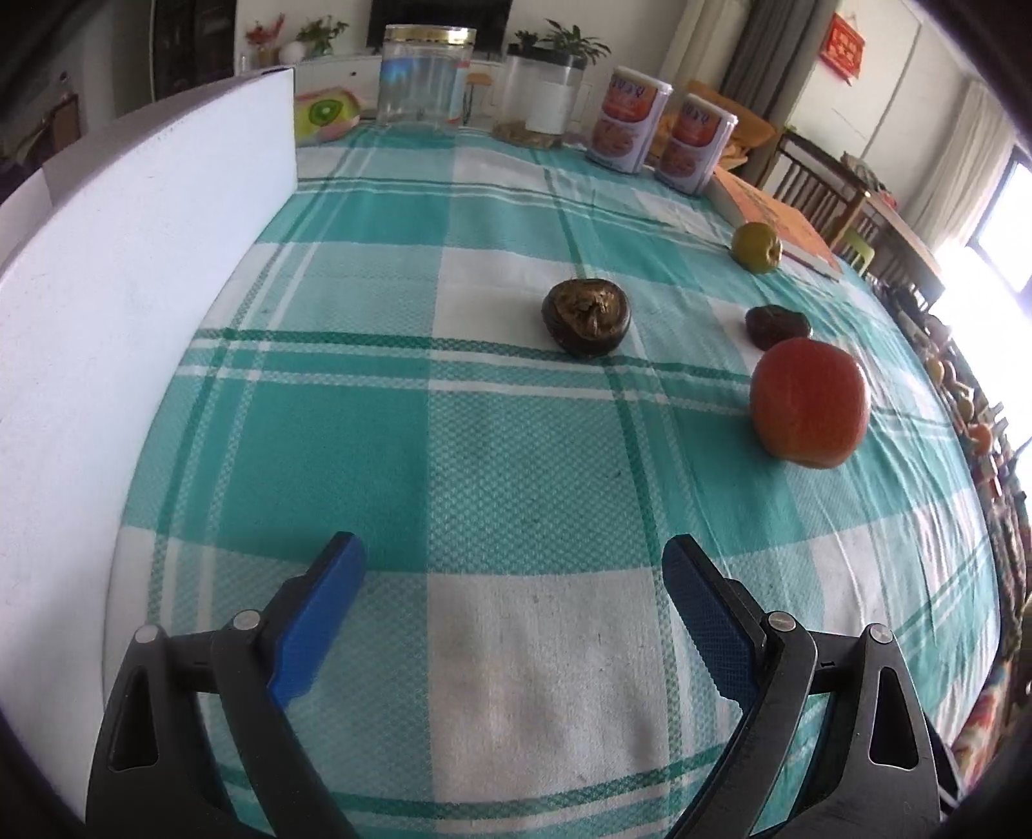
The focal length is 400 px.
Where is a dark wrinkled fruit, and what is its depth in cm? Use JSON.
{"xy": [585, 315], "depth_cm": 16.5}
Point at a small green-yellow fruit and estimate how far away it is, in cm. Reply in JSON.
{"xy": [756, 247], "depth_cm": 26.9}
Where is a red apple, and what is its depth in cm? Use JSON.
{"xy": [810, 404], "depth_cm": 13.7}
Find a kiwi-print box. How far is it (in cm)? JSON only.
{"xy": [326, 115], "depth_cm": 25.9}
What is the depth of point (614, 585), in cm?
12.4
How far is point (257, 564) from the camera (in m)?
0.103
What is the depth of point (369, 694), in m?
0.092
